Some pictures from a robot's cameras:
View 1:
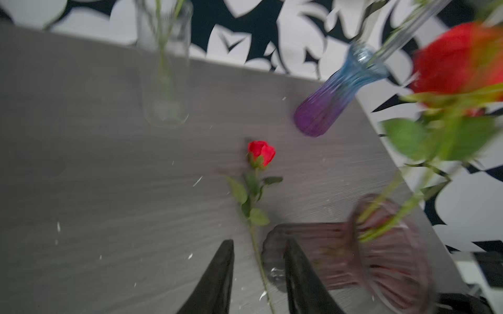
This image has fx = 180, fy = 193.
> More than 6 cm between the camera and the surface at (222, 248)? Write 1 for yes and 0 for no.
1
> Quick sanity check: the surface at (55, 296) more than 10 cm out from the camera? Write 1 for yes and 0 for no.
1
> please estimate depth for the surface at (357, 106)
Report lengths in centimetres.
73.1 cm
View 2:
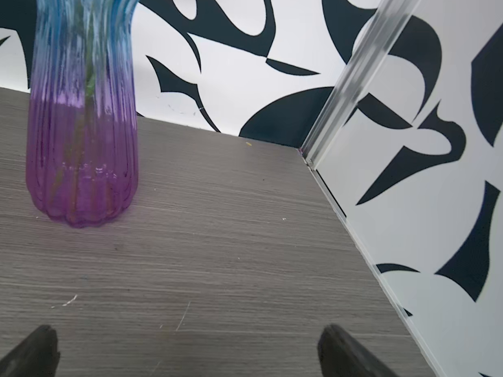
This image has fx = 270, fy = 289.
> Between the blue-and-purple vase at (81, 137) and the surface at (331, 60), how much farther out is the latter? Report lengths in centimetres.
32.1 cm
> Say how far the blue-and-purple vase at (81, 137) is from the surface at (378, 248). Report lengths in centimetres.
43.3 cm
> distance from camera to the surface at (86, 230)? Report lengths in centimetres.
24.6 cm
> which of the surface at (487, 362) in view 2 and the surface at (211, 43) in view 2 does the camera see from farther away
The surface at (211, 43) in view 2
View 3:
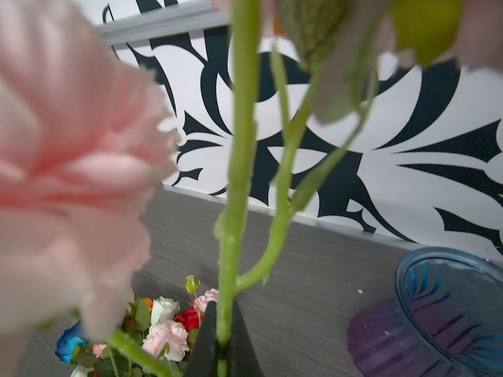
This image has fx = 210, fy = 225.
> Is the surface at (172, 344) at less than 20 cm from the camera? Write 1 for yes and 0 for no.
0
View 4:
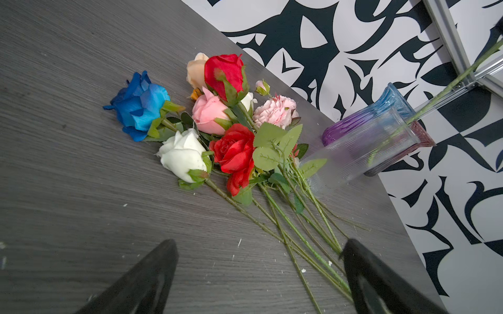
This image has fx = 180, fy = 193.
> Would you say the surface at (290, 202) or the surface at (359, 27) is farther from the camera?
The surface at (359, 27)
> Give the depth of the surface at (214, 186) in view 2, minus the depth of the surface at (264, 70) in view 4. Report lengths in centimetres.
-19.9 cm
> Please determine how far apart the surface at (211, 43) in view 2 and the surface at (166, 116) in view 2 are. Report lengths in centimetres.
14.4 cm
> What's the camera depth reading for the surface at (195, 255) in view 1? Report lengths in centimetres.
28.5 cm
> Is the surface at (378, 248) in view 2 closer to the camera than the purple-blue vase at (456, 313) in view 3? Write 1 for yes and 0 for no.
0
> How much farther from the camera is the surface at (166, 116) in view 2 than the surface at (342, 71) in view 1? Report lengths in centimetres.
9.5 cm
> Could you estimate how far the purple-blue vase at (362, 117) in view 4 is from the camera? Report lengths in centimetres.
49.4 cm
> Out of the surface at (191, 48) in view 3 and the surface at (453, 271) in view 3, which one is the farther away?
The surface at (191, 48) in view 3
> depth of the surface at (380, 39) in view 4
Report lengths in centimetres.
57.5 cm
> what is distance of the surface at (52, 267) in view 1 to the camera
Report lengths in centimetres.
22.3 cm
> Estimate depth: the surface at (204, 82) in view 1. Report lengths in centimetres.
46.7 cm
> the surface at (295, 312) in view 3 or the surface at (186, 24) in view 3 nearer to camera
The surface at (186, 24) in view 3
